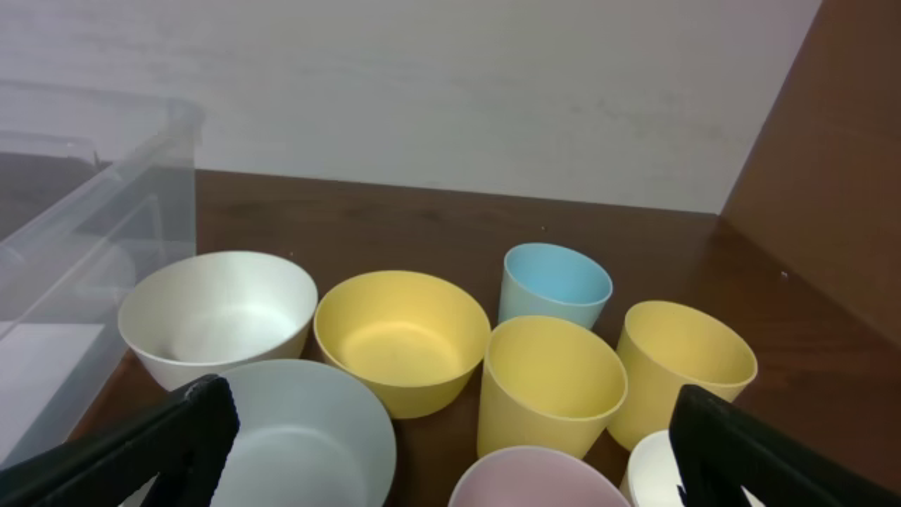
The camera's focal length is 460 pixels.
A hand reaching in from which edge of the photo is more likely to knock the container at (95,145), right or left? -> left
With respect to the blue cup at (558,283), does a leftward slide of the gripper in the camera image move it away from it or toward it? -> away from it
